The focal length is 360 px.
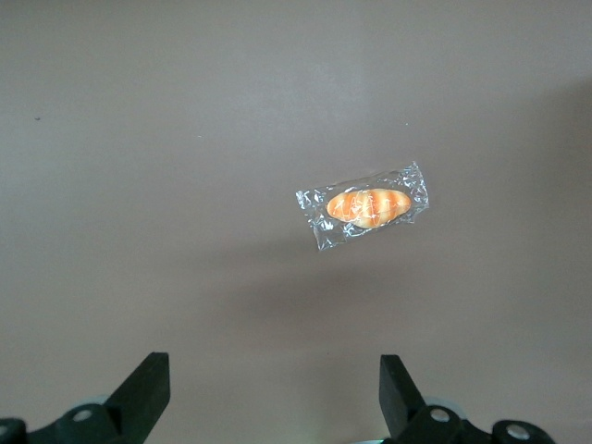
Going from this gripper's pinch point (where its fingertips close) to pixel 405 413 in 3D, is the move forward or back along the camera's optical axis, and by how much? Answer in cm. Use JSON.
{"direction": "back", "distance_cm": 5.1}

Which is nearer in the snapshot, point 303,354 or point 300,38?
point 300,38

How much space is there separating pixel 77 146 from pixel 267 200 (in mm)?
316

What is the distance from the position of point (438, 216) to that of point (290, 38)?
366 millimetres

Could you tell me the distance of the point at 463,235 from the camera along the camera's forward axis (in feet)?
1.939

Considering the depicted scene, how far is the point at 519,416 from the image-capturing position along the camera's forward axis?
639 mm

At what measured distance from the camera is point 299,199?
22.88 inches

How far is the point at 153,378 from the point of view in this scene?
131 mm

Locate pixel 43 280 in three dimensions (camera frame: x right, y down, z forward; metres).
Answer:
(-0.432, 0.091, 0.602)

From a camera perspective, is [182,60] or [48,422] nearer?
[182,60]

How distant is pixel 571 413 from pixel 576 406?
15 mm

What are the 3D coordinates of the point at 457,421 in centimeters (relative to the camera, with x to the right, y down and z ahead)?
(4.5, 5.5, 10.0)

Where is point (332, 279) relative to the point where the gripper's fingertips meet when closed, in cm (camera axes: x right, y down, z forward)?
(6.9, 3.6, 43.7)

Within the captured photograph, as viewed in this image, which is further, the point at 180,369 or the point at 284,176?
the point at 180,369

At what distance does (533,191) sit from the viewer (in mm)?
582

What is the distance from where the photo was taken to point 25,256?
596 mm

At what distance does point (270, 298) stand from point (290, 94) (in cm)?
33.2

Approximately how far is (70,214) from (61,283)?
0.397 feet

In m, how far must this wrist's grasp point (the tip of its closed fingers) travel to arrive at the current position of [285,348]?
0.483

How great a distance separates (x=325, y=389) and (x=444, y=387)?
0.694 feet

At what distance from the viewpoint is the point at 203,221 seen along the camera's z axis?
0.587m

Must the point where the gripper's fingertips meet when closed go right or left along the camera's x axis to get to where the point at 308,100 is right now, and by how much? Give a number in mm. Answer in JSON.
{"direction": "right", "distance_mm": 28}

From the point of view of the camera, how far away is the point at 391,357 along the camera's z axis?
0.478ft

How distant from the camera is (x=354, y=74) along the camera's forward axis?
55.5cm

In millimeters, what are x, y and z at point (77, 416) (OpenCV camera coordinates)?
(-62, 53, 100)
